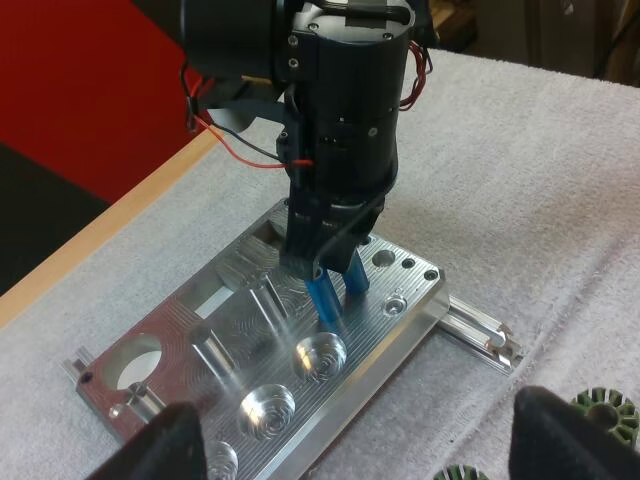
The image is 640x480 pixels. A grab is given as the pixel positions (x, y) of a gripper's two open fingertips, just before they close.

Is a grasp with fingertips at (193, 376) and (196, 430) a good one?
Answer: No

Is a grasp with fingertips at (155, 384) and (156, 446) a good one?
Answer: Yes

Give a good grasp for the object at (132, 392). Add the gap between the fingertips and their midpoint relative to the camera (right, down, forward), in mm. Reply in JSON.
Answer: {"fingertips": [[132, 417], [182, 410]], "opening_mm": 36, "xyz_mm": [-117, 109, 408]}

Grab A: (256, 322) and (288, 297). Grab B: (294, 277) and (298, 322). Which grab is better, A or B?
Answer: A

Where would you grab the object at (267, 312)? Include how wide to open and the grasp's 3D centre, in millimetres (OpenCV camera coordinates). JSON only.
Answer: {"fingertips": [[245, 319], [296, 295]], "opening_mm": 41, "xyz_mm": [-45, 41, 447]}

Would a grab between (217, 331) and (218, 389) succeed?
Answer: Yes

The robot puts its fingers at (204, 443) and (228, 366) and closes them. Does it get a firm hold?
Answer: No

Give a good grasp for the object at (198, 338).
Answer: [[194, 377], [240, 343]]

